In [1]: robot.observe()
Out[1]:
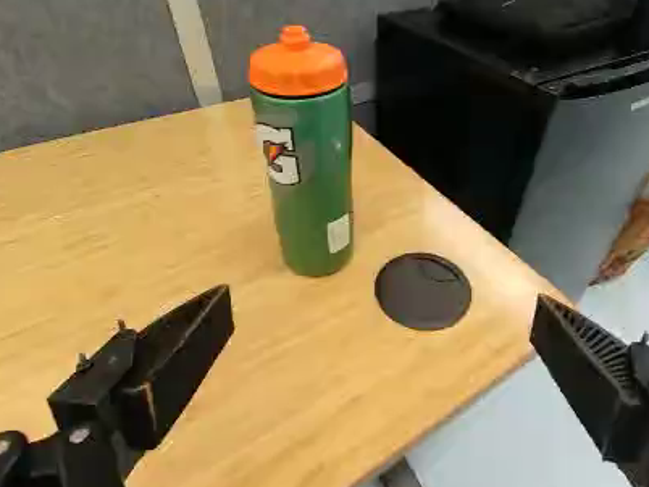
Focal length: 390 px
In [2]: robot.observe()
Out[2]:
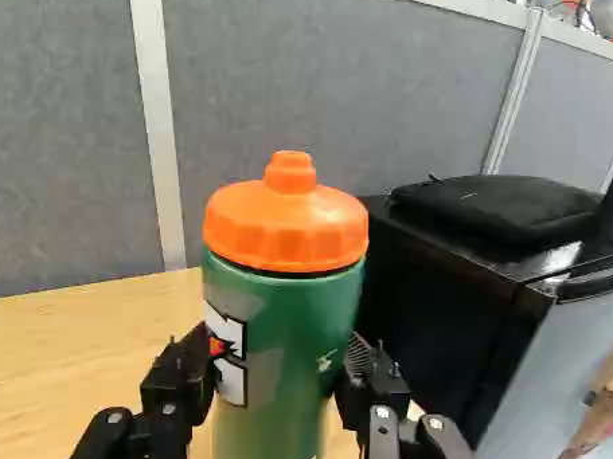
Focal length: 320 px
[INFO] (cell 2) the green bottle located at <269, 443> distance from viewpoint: 5.5 in.
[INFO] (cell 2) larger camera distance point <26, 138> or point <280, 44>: Point <280, 44>.
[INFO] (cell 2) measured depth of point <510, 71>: 34.4 in.
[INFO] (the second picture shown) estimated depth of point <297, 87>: 23.6 in.
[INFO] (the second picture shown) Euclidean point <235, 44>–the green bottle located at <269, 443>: 21.7 in.
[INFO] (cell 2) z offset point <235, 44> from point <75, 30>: 4.3 in.
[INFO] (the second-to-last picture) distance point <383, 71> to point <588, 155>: 17.0 in.
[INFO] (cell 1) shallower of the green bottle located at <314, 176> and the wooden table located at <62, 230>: The green bottle.
